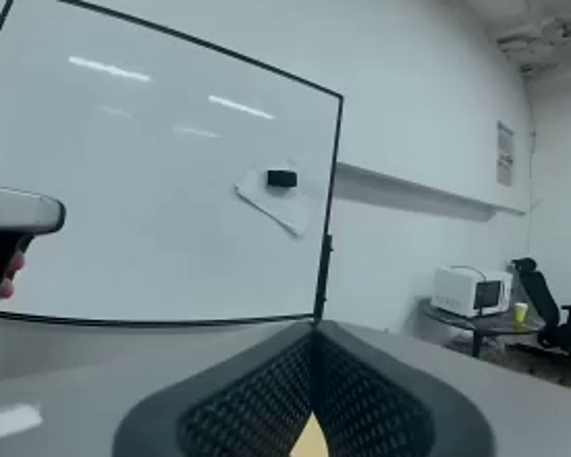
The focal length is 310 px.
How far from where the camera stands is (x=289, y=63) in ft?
4.031

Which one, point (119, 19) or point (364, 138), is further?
point (364, 138)

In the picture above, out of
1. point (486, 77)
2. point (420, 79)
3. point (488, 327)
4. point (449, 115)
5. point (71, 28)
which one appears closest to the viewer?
point (71, 28)

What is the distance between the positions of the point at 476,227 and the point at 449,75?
1.275 meters

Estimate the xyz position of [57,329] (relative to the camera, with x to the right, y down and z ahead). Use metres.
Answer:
(-0.691, 0.320, 0.858)

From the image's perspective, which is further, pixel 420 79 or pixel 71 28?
pixel 420 79

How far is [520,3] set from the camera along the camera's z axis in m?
1.601

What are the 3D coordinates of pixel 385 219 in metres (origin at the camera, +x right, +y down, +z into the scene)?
(0.585, -0.047, 1.796)

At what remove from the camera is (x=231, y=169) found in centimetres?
100.0

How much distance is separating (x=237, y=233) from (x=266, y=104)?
17.77 inches

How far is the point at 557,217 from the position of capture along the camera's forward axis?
243.3 centimetres

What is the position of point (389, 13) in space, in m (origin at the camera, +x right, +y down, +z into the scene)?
(0.588, -1.242, 1.499)

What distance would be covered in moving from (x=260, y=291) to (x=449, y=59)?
1.996 metres

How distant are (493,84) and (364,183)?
172.9cm

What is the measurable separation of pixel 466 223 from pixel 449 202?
309mm

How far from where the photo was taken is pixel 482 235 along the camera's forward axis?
2415 millimetres

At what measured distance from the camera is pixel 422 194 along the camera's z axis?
6.421 feet

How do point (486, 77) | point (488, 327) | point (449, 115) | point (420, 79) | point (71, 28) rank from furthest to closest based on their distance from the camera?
point (486, 77)
point (449, 115)
point (420, 79)
point (488, 327)
point (71, 28)

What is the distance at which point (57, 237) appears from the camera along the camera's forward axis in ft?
2.536

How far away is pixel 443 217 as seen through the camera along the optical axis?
2096 mm

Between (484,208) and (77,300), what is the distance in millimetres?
2814

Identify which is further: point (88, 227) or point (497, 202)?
point (497, 202)

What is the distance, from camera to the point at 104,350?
37.66 inches
